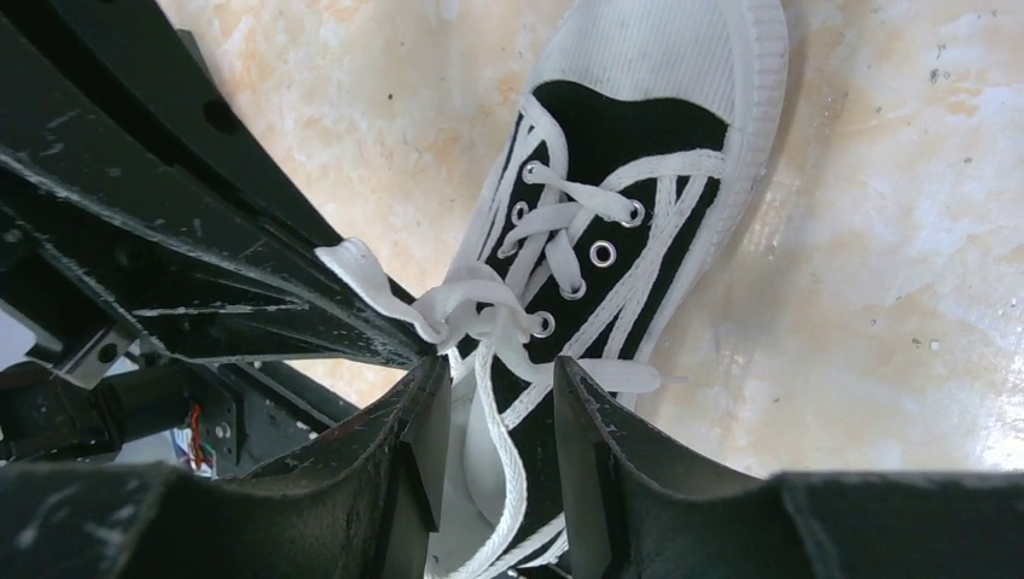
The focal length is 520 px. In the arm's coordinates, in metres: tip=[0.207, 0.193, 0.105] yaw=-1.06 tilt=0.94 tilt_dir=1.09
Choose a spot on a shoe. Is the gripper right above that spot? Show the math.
Shoe: pixel (634, 157)
Spot straight below the gripper: (523, 356)
Gap right in the image: about 0.020 m
Gap up in the image: about 0.061 m
Image right, in the arm's axes = (cos(yaw), sin(yaw)) = (cos(-1.06), sin(-1.06)) = (0.489, -0.872)
Image up, in the arm's axes = (-sin(yaw), cos(yaw)) = (0.872, 0.489)
Move = gap right * image right + gap up * image up = 0.020 * (0.489, -0.872) + 0.061 * (0.872, 0.489) = (0.063, 0.012) m
Goal = tip + move = (0.207, 0.193) + (0.063, 0.012) = (0.270, 0.205) m
Distance to move = sqrt(0.063^2 + 0.012^2) = 0.064 m
Lined up (within 0.02 m)? 0.064 >= 0.02, so no
